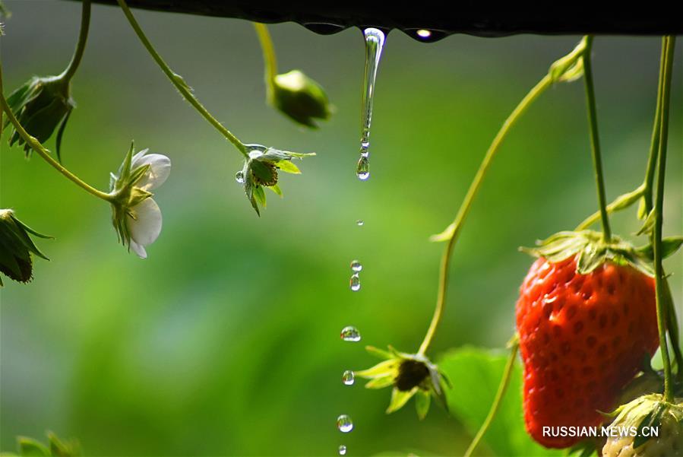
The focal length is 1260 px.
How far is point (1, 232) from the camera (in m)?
0.228
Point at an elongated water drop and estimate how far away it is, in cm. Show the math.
Position in the image: (369, 96)
Edge pixels: (362, 179), (374, 29)
Apparent size = √((374 − 362)² + (179 − 29)²) = 150 px
Physical size ≈ 2.9 cm
Depth = focal length × physical size / apparent size = 1260 × 2.9 / 150 = 24.4 cm
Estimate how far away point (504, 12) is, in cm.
19.4
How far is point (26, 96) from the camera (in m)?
0.250
